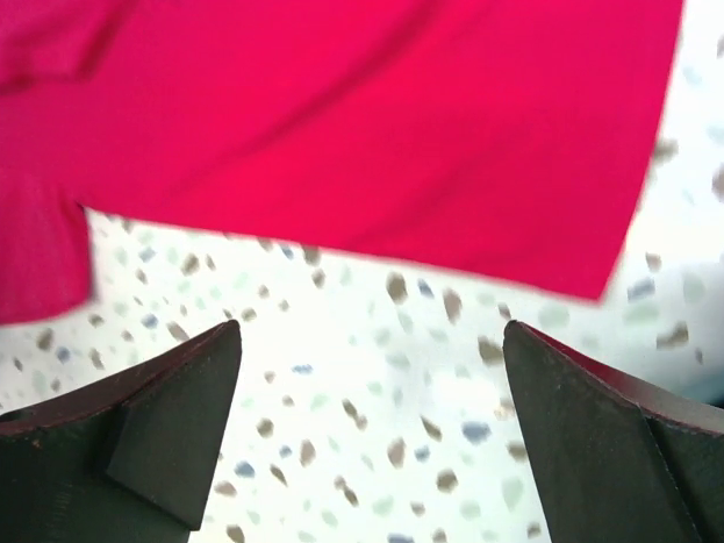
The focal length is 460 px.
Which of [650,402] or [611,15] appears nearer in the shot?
[650,402]

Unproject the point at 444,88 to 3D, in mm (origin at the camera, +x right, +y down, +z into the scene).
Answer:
(56, -124, 310)

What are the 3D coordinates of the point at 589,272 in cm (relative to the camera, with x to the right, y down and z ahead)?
(14.4, 0.1, 28.4)

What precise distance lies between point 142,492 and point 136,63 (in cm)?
40.7

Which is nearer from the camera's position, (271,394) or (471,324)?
(471,324)

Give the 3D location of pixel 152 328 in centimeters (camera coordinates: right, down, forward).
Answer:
(-18.0, 4.9, 39.7)

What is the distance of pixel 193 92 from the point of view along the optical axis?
0.376 meters

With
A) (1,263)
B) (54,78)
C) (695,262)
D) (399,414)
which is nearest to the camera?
(695,262)

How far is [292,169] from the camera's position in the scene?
0.347 meters

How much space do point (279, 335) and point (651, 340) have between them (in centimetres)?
25.6

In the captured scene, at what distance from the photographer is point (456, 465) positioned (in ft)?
1.030

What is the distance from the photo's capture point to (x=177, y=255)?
0.387 metres

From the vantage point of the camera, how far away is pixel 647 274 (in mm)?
273

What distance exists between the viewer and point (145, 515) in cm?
8.8

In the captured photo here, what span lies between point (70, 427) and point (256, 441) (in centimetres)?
32.1

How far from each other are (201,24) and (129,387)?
368mm

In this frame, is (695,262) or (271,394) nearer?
(695,262)

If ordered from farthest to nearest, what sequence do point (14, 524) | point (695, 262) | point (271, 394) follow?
point (271, 394) → point (695, 262) → point (14, 524)

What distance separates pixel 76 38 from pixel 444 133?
0.343 meters

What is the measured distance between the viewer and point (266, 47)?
35.2 cm

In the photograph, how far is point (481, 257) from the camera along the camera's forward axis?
0.305 m

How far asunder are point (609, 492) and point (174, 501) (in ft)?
0.293

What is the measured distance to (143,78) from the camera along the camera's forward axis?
1.288 feet
